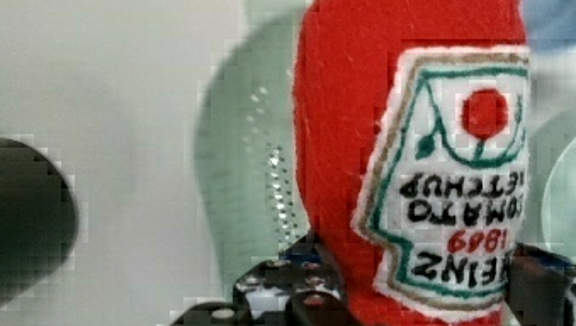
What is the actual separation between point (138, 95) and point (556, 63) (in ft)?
0.932

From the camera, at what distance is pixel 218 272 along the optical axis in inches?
14.01

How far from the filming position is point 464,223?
5.02 inches

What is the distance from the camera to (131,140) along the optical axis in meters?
0.352

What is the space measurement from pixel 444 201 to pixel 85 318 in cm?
29.4

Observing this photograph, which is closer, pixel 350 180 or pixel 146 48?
pixel 350 180

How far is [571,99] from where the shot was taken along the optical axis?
0.354 metres

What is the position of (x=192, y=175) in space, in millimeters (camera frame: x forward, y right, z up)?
(355, -64, -8)

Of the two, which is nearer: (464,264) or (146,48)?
(464,264)

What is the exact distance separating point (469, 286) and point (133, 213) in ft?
0.873

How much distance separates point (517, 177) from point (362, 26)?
0.175 ft

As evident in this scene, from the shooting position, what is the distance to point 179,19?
0.356m

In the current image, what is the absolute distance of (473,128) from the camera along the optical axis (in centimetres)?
11.8

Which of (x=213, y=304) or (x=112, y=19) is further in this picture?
(x=112, y=19)

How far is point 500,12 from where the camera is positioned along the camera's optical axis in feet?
0.388

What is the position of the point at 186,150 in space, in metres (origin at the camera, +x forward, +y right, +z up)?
(0.354, -0.068, 0.009)

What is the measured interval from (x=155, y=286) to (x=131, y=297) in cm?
1.7

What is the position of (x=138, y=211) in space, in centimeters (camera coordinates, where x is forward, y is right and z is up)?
(35.5, -10.0, -3.2)

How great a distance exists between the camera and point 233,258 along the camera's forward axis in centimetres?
35.6

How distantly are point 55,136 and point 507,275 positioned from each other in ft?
0.985

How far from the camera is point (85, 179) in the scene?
353mm
